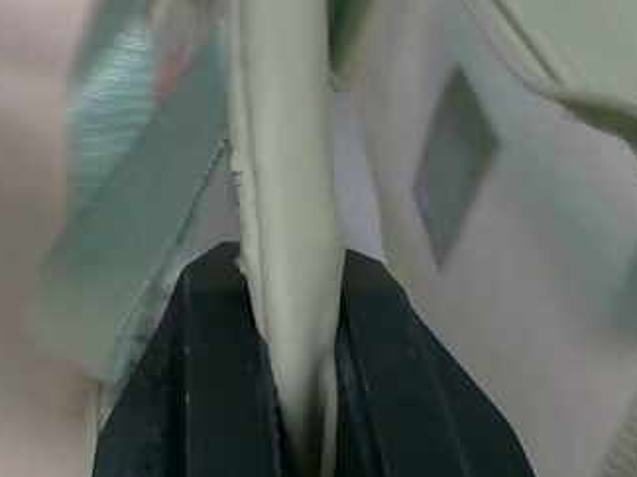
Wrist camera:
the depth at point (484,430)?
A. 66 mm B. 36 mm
A
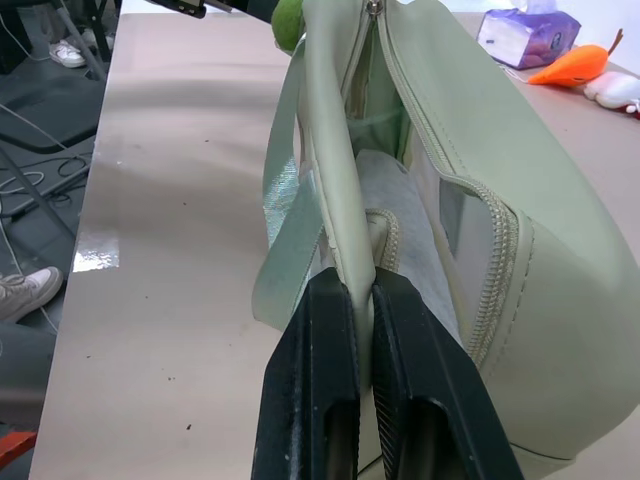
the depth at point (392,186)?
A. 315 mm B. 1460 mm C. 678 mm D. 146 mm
D
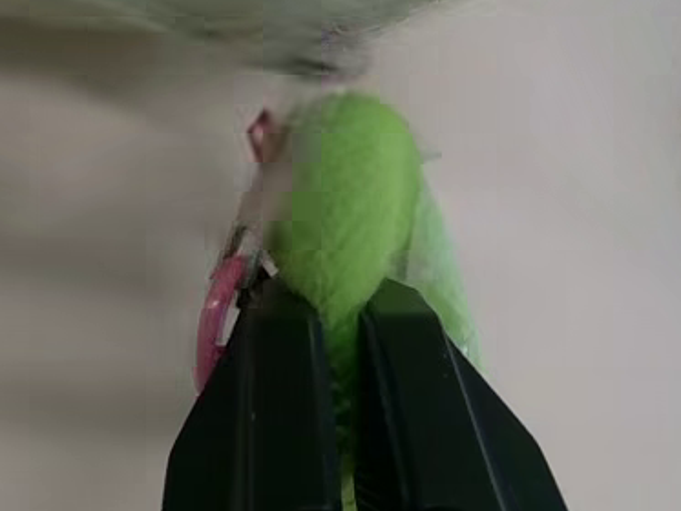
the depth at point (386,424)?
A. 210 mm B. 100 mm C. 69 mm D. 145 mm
C
